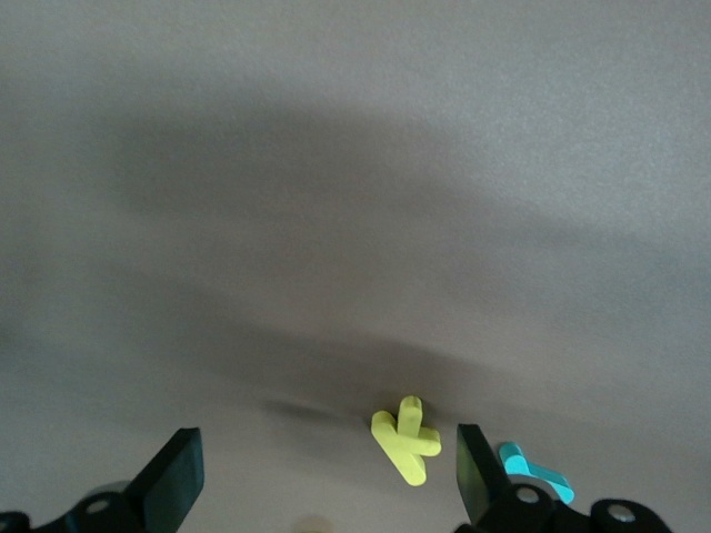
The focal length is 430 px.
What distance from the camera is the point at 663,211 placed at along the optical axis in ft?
0.47

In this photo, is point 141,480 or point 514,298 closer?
point 141,480

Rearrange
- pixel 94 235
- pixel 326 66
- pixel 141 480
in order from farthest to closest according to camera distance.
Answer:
pixel 94 235 → pixel 326 66 → pixel 141 480

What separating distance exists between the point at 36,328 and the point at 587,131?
216 mm

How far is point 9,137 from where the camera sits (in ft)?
0.49

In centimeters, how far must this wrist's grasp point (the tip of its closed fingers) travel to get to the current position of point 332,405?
1.1

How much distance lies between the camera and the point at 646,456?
16.9 cm

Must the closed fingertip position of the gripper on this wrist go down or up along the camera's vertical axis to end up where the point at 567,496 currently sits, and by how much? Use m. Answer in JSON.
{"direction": "down", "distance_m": 0.028}

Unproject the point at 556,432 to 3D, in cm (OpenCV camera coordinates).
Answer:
(7.8, 6.4, 16.9)

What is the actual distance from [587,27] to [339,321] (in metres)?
0.12

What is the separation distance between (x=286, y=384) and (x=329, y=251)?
5.8 centimetres

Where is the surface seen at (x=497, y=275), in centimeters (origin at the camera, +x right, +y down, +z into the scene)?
(4.9, 0.2, 15.2)

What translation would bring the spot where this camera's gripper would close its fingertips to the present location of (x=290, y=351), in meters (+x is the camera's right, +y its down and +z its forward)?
(-0.016, -0.031, 0.002)

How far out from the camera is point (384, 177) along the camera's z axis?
0.475 ft

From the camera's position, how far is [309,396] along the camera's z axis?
0.17 meters

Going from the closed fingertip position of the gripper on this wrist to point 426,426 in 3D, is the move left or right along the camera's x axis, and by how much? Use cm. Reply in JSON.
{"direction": "right", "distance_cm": 3.7}

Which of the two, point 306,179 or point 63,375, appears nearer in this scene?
point 306,179

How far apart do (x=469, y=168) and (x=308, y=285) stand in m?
0.07

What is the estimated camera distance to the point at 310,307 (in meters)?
0.16

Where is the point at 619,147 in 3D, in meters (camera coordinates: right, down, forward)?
(0.084, -0.040, 0.137)

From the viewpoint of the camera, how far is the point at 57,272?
0.16 metres

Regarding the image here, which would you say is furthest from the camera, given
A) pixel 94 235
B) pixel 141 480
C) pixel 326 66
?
pixel 94 235

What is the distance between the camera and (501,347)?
160mm

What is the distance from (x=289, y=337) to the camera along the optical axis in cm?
16.4

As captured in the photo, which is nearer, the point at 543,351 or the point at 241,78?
the point at 241,78

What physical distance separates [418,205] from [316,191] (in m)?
0.04

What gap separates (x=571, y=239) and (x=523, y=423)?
0.07 meters
